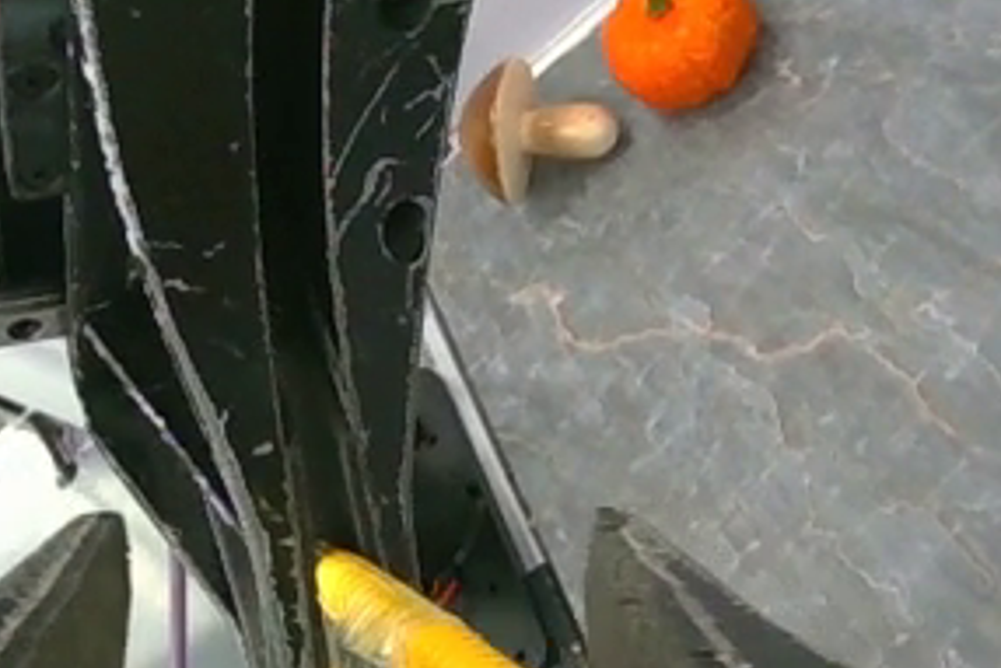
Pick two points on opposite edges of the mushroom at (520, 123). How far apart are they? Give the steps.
Actual span ≈ 5.9 cm
Edge pixels: (480, 83), (557, 159)
Apparent span = √((557 − 480)² + (159 − 83)²) = 108 px
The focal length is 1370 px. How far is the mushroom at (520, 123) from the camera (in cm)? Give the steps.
Depth = focal length × actual span / apparent span = 1370 × 5.9 / 108 = 74.8 cm
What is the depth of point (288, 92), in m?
0.187
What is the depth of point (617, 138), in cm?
74.7
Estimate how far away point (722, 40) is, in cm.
68.2
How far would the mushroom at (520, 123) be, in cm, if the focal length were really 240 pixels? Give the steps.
Depth = focal length × actual span / apparent span = 240 × 5.9 / 108 = 13.1 cm
